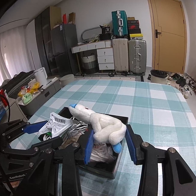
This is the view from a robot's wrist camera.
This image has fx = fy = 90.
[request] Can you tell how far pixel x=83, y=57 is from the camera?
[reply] 76.9 inches.
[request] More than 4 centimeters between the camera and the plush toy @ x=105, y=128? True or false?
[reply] True.
